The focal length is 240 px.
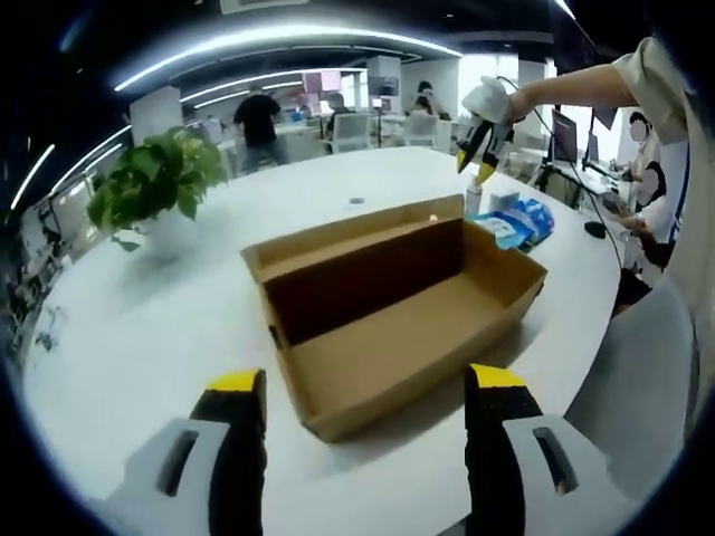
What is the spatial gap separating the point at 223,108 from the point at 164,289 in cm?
593.4

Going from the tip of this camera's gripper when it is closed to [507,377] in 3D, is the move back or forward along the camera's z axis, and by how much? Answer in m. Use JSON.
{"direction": "back", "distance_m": 0.033}

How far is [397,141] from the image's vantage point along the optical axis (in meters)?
2.880

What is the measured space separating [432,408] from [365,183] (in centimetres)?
63.5

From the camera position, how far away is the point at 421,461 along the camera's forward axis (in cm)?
15.7

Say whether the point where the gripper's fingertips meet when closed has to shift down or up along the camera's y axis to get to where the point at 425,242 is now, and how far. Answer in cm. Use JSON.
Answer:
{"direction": "up", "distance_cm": 8.1}

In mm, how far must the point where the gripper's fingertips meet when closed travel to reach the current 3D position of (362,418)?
82

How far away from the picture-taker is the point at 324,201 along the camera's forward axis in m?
0.595

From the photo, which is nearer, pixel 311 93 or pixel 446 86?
pixel 311 93

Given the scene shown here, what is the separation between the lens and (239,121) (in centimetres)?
201.9

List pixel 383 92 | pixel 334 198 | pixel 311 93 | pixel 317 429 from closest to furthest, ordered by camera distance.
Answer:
pixel 317 429, pixel 334 198, pixel 311 93, pixel 383 92

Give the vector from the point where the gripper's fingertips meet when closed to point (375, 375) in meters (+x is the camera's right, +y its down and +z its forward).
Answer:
(0.013, 0.066, 0.108)

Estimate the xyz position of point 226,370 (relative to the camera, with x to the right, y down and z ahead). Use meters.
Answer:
(-0.172, 0.128, 0.232)

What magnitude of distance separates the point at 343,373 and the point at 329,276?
109 millimetres

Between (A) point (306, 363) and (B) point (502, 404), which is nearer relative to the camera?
(B) point (502, 404)

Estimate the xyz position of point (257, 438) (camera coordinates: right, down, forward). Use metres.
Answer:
(-0.044, 0.069, 0.068)

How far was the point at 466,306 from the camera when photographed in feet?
0.992

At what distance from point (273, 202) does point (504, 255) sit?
1.923 ft

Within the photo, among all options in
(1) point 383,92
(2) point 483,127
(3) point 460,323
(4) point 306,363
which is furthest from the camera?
(1) point 383,92

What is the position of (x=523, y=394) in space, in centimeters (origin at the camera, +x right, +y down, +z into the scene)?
(6.9, 5.7, 7.5)

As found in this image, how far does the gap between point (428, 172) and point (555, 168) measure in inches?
21.62

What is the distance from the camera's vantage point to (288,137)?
256.9 cm

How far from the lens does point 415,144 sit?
2.797 m

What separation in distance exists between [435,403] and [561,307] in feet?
0.883

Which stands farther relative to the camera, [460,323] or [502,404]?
[460,323]

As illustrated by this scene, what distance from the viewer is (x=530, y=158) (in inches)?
71.64

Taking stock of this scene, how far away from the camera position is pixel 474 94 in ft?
0.905
